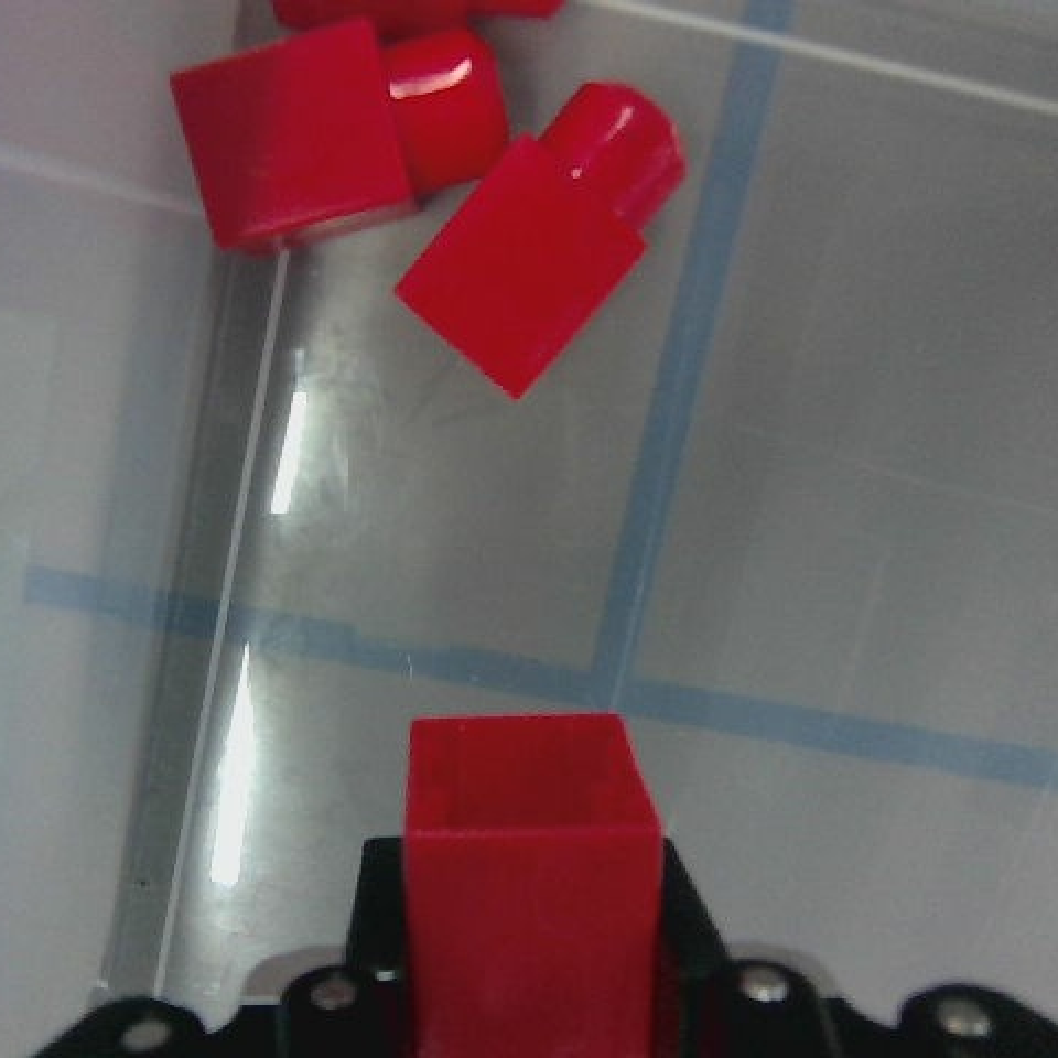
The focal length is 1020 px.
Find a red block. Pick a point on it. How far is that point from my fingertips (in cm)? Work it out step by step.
Where the fingertips would meet: pixel (517, 899), depth ≈ 16.0 cm
Red block: pixel (532, 836), depth ≈ 11.9 cm
Forward = object depth - fingertip depth = 11.9 - 16.0 = -4.1 cm
Right of the fingertips ≈ -0.1 cm
Down from the fingertips ≈ -2.2 cm
Distance = √(forward² + right² + down²) = √((-4.1)² + (-0.1)² + (-2.2)²) = 4.7 cm
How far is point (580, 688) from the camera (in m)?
0.24
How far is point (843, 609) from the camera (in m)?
0.24
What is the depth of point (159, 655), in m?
0.24
